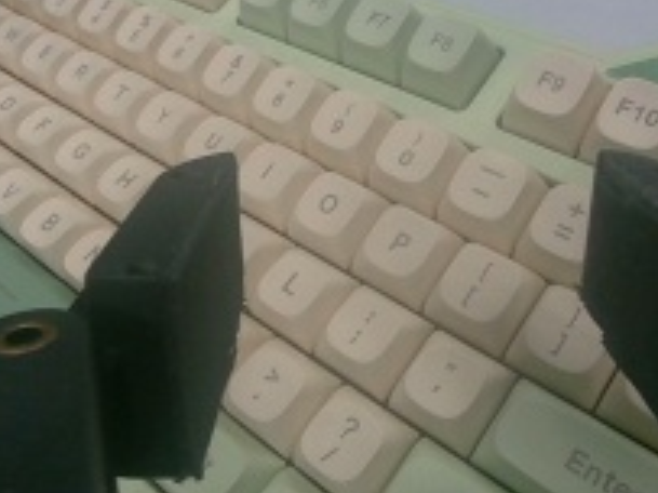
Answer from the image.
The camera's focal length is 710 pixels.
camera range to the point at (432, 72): 158 mm
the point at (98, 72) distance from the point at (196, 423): 143 mm
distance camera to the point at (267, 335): 146 mm
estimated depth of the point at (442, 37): 159 mm
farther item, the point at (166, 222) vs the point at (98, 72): the point at (98, 72)
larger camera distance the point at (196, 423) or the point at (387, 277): the point at (387, 277)
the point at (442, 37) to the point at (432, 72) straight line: 9 mm
